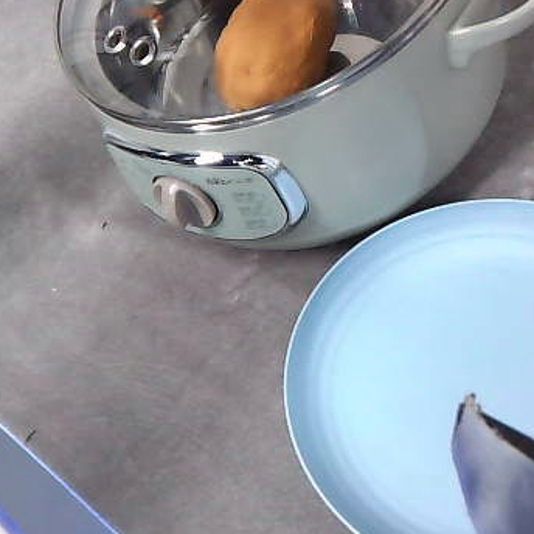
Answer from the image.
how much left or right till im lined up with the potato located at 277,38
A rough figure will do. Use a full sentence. The sideways correction needed to align the end effector with the potato located at 277,38 is 4 centimetres to the right.
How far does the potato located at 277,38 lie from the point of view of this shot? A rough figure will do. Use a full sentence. Measured from the camera, the potato located at 277,38 is 40 centimetres away.
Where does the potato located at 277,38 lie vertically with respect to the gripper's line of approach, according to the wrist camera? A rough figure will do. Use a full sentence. In the wrist camera image, the vertical offset of the potato located at 277,38 from the gripper's pointing line is 6 centimetres up.
